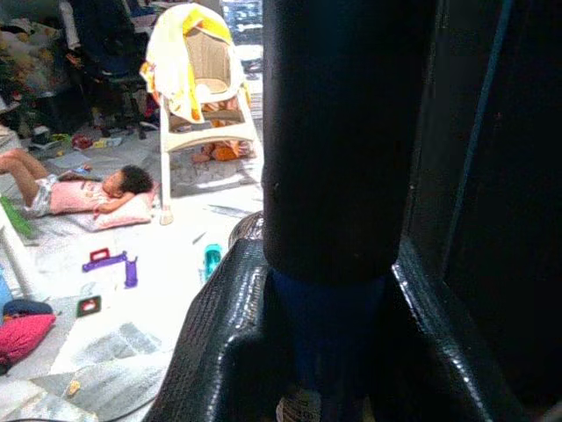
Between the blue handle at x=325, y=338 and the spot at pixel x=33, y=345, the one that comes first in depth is the blue handle at x=325, y=338.
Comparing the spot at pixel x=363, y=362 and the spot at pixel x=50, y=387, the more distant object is the spot at pixel x=50, y=387.
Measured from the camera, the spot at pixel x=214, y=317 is 57 millimeters away.
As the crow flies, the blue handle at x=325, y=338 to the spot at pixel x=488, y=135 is 603 millimeters.
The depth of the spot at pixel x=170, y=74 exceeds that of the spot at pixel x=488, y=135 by 1002 millimeters.
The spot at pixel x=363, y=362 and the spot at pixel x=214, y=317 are 30 millimeters apart.
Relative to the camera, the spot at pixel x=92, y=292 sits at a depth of 1231 millimeters.
